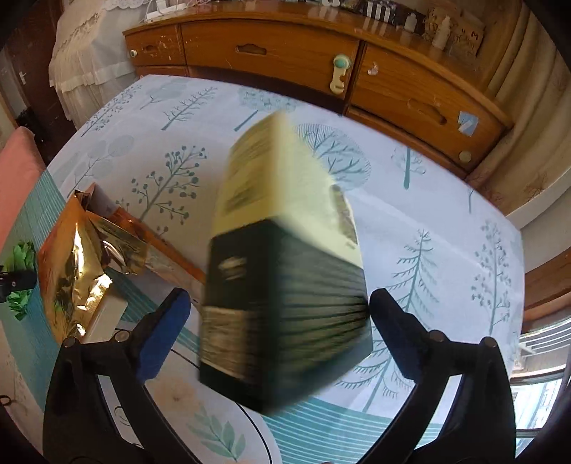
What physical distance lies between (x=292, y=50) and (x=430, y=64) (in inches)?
10.91

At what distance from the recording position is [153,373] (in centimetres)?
6.0

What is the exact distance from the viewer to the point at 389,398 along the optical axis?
0.097 meters

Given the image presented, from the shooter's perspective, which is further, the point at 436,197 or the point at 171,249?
the point at 436,197

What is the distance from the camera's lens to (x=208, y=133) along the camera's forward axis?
0.193m

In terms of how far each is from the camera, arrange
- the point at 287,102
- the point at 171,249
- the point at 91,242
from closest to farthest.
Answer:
the point at 91,242, the point at 171,249, the point at 287,102

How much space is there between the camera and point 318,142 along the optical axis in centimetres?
19.1

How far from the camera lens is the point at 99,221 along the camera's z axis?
0.332ft

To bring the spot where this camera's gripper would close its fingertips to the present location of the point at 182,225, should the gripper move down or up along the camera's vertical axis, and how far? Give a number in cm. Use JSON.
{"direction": "up", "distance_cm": 3.7}

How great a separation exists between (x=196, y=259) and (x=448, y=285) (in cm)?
19.1

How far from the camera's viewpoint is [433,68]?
0.776ft

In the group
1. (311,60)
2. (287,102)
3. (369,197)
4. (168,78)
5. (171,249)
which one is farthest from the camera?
(311,60)

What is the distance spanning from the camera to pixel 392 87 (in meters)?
0.318

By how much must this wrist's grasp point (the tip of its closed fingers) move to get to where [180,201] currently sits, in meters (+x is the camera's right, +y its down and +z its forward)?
(-0.078, -0.055, 0.028)

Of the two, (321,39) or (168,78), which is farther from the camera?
(321,39)

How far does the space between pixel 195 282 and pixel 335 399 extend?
0.115 meters

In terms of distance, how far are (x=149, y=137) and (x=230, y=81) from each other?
1.392 feet

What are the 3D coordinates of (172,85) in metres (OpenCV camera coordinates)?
(-0.156, -0.203, 0.247)

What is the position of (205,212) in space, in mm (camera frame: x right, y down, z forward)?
(-54, -9, 153)

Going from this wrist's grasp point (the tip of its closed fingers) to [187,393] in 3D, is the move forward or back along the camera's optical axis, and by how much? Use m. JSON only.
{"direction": "back", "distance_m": 0.032}

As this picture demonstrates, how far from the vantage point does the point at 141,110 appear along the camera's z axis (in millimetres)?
219

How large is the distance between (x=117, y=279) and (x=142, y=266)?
53 mm

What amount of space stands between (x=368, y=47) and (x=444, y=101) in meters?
0.171

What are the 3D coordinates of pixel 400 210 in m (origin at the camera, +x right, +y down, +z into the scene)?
(0.099, -0.012, 0.162)

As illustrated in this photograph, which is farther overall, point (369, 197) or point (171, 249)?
point (369, 197)

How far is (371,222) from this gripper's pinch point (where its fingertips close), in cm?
8.2

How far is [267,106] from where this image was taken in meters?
0.216
